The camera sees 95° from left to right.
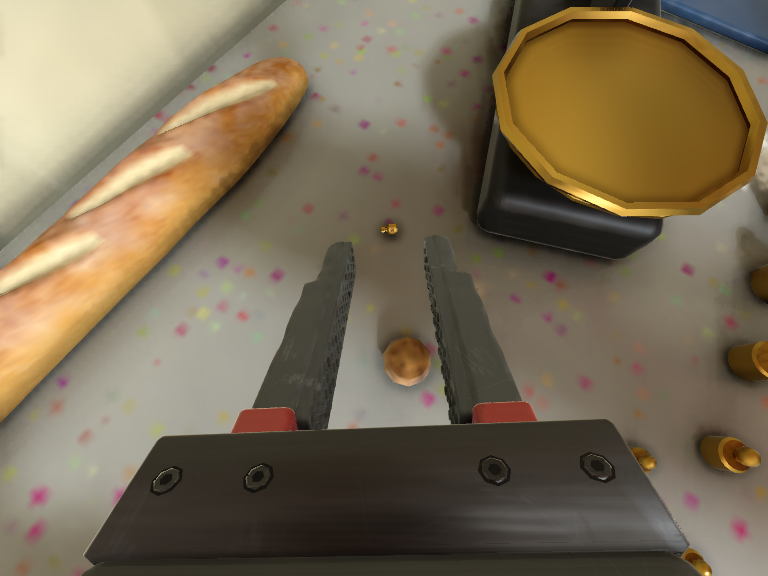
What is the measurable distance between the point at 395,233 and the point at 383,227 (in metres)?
0.010

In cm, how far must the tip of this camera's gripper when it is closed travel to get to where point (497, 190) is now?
11.7

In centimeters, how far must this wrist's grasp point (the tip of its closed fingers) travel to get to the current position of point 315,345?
7.7

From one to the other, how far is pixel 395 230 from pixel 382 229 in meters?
0.010

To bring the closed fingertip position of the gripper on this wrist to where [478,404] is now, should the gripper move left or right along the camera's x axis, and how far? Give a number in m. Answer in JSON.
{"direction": "right", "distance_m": 0.018}

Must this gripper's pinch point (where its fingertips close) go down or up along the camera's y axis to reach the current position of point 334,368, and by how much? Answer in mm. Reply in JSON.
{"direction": "down", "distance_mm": 40}

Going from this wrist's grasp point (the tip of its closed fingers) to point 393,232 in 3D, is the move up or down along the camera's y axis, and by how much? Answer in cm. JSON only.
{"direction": "up", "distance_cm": 2.7}

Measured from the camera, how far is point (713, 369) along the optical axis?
0.251 m

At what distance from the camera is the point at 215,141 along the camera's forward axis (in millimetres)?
258

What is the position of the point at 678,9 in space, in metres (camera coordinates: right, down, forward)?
(0.298, -0.282, 0.359)

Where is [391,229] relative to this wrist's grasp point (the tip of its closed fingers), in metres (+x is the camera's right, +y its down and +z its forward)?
(0.003, -0.029, 0.105)

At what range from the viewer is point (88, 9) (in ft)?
0.819

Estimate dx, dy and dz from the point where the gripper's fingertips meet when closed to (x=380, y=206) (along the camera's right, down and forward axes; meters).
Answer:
(-0.005, -0.051, 0.122)

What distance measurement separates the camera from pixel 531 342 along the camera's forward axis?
255 mm

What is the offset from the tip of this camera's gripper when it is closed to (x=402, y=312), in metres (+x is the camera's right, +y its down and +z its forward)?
(0.011, 0.034, 0.094)

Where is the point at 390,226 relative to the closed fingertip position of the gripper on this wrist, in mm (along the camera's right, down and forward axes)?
(3, -32, 106)

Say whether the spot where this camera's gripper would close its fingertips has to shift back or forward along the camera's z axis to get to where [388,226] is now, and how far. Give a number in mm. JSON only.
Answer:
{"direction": "forward", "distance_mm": 106}

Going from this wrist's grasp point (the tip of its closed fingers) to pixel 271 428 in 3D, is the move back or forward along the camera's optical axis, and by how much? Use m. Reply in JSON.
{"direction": "back", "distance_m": 0.094}

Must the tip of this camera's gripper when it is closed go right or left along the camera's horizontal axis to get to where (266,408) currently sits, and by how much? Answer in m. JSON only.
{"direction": "left", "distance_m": 0.028}
